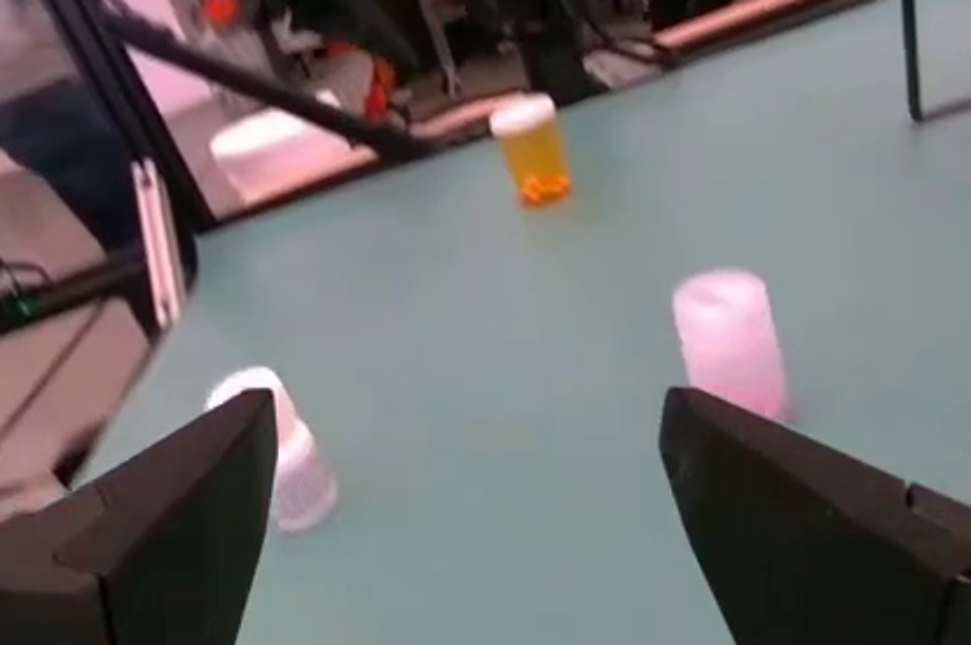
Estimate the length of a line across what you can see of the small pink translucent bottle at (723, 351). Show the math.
Real size ≈ 3.1 cm
Edges: (683, 361), (774, 340)
Size in the image = √((774 - 683)² + (361 - 340)²) = 93 px
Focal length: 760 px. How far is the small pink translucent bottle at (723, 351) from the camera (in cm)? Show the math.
Depth = focal length × real size / size in the image = 760 × 3.1 / 93 = 25.3 cm
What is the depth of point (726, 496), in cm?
8.9
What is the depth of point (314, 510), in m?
0.335
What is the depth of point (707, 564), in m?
0.094
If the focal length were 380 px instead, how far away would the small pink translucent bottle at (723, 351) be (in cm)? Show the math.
Depth = focal length × real size / size in the image = 380 × 3.1 / 93 = 12.7 cm
